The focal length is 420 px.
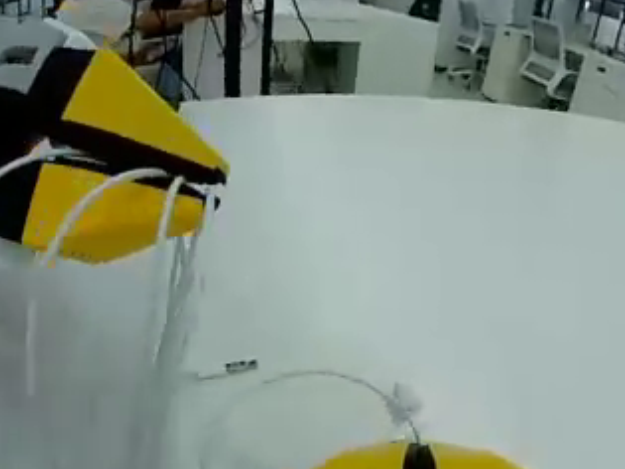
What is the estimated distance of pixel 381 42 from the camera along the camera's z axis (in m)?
1.849

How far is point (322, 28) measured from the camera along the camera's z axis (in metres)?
1.789

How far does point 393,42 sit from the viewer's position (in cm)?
185.0

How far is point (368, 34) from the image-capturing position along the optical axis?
71.88 inches

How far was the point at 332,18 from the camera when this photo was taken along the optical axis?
5.799 ft

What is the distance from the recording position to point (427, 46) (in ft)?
6.116
